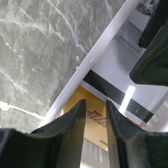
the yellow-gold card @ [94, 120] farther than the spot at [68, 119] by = 7.0 cm.
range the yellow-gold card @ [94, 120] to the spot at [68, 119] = 7.5 cm.
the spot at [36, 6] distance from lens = 15.4 cm.
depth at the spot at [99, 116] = 16.4 cm.
